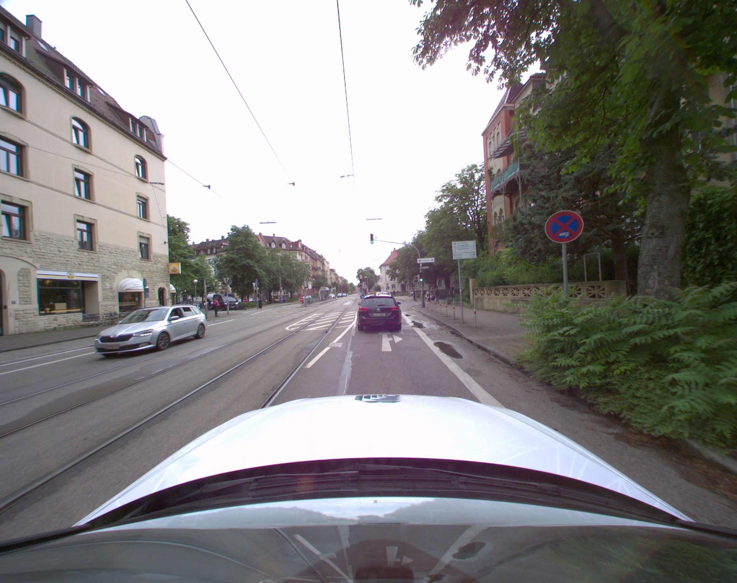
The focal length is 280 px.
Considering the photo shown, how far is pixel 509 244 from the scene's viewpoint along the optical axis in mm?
11428

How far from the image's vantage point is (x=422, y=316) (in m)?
16.8

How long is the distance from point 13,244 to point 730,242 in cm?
2768

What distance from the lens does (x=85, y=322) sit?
18395 mm

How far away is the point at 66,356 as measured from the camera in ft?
32.0

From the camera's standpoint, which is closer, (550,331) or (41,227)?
(550,331)

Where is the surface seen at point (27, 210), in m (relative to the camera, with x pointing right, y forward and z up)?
(-19.62, 15.64, 4.46)

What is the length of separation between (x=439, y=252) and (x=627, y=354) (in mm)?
28288

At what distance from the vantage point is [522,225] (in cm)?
954

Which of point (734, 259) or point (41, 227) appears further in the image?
point (41, 227)

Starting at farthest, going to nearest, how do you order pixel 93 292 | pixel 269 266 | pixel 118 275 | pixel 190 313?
pixel 269 266 > pixel 118 275 > pixel 93 292 > pixel 190 313

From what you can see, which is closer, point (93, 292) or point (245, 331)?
point (245, 331)

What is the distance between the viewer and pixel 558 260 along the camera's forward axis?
42.7ft

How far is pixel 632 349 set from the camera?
3.60 metres

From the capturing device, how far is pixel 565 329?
4.27m

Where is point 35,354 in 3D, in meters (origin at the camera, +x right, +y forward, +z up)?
(-12.92, 10.54, -2.43)

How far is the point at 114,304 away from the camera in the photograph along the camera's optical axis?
2063 centimetres

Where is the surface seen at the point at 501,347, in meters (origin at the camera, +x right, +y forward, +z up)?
(3.39, 7.31, -1.50)

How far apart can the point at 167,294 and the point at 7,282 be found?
11932 millimetres

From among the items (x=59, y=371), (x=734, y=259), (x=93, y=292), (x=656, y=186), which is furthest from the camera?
(x=93, y=292)

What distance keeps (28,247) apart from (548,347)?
24966 mm

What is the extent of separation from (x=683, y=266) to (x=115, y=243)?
30599mm

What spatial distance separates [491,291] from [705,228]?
35.7 feet
